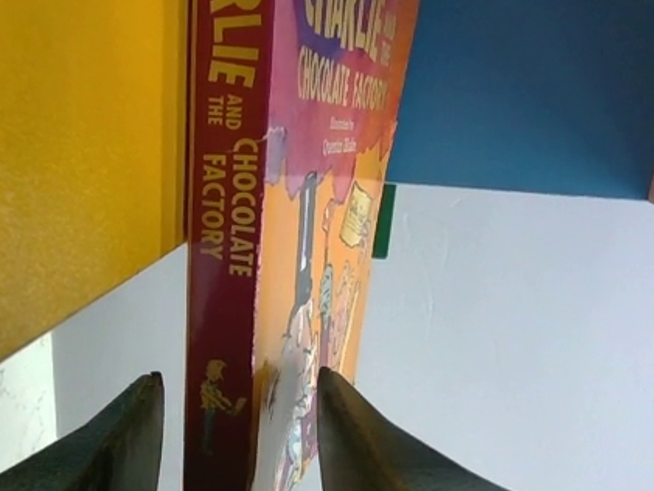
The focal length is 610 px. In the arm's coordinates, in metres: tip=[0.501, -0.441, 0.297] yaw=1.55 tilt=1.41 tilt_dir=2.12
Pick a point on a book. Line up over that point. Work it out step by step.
Book: pixel (303, 16)
Spot straight below the gripper: (238, 382)
Gap right in the picture: about -0.024 m (as if seen from straight overhead; perspective puts the point's pixel right of the landing spot)
Gap up in the picture: about 0.079 m
Picture right, in the arm's axes = (cos(yaw), sin(yaw)) = (cos(1.55), sin(1.55)) = (0.021, 1.000)
Picture up, in the arm's axes = (-sin(yaw), cos(yaw)) = (-1.000, 0.021)
Move = gap right * picture right + gap up * picture up = -0.024 * (0.021, 1.000) + 0.079 * (-1.000, 0.021) = (-0.080, -0.022) m
New position = tip + move = (0.501, -0.441) + (-0.080, -0.022) = (0.421, -0.463) m
Length of the move = sqrt((-0.080)^2 + (-0.022)^2) = 0.083 m
Lined up already (within 0.02 m)? 0.083 >= 0.02, so no
